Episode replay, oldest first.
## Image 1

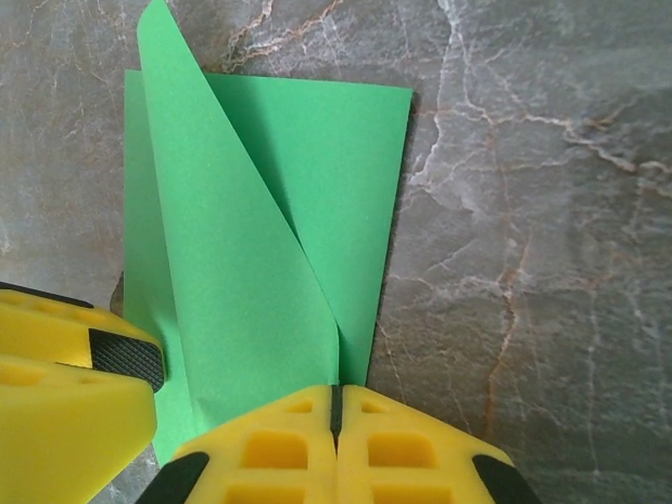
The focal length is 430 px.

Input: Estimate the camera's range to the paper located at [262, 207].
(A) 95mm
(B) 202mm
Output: (A) 95mm
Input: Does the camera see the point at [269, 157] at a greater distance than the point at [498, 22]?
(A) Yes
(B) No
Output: (A) Yes
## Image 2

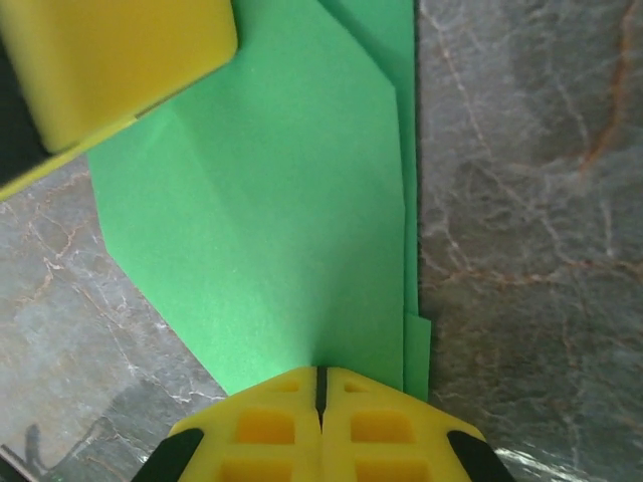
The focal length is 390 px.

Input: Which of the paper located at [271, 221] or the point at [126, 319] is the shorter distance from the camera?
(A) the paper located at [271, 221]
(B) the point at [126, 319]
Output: (A) the paper located at [271, 221]
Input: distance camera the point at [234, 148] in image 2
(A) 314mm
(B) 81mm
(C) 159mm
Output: (B) 81mm
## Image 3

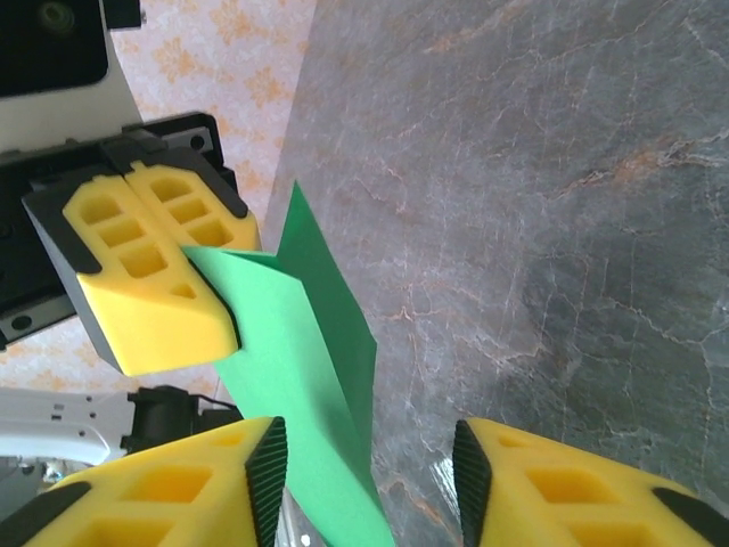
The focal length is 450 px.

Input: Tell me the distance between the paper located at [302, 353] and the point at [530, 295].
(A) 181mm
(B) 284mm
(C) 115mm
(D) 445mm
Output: (C) 115mm
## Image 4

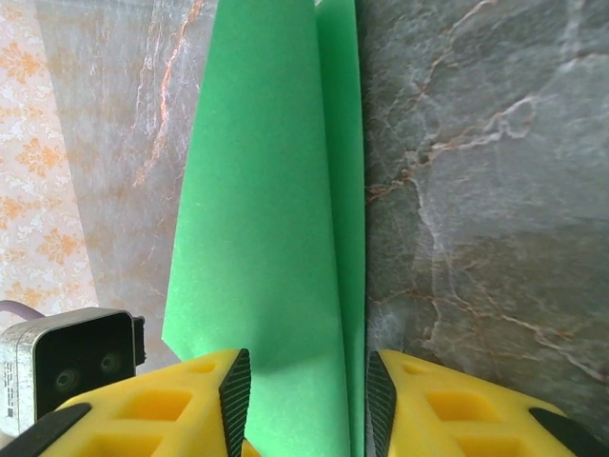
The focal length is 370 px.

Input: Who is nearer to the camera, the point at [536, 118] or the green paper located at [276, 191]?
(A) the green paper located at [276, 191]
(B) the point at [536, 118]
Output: (B) the point at [536, 118]
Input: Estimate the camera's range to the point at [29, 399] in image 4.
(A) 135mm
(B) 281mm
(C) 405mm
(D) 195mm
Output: (A) 135mm
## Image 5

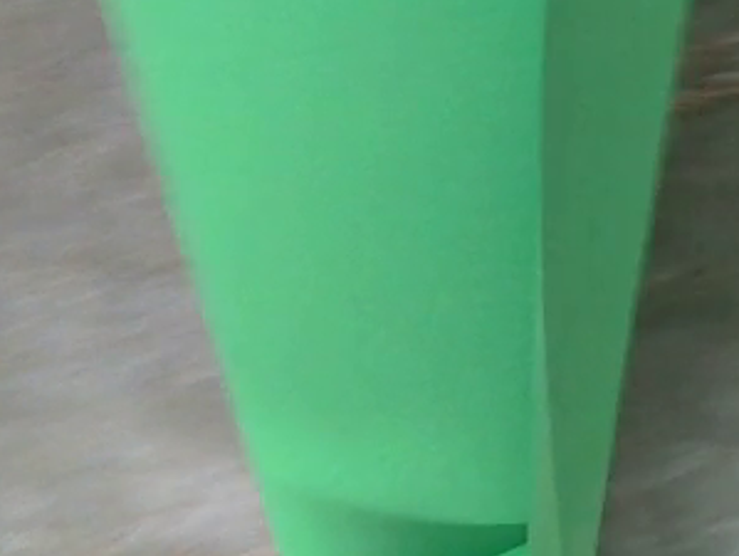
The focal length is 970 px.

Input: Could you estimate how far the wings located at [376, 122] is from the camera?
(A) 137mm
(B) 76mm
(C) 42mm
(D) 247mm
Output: (A) 137mm
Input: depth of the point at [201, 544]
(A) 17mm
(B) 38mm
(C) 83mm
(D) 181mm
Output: (D) 181mm
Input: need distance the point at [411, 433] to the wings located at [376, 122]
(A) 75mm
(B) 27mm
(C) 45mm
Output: (C) 45mm
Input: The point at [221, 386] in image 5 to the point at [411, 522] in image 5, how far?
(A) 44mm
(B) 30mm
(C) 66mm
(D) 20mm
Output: (A) 44mm
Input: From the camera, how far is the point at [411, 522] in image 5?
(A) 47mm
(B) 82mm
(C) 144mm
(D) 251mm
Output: (C) 144mm
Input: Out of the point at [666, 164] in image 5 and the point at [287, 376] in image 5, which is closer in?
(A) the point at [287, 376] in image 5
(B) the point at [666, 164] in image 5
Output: (B) the point at [666, 164] in image 5
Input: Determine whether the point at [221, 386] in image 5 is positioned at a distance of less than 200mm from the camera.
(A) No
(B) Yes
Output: (B) Yes
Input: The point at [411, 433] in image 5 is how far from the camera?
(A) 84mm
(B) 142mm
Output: (B) 142mm
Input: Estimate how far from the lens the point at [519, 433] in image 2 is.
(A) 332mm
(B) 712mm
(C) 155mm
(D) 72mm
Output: (D) 72mm
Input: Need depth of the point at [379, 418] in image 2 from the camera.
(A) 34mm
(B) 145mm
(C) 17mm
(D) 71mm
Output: (D) 71mm
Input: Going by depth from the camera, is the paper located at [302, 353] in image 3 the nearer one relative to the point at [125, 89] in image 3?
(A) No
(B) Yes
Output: (B) Yes
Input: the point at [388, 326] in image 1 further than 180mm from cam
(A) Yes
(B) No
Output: (B) No
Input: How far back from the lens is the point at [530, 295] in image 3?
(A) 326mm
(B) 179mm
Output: (B) 179mm
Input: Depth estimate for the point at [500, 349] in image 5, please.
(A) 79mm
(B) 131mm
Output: (B) 131mm
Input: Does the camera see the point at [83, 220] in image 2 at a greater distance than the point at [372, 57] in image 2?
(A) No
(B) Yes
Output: (B) Yes
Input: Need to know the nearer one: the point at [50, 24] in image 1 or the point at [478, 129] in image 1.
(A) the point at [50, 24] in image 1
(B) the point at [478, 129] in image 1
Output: (B) the point at [478, 129] in image 1
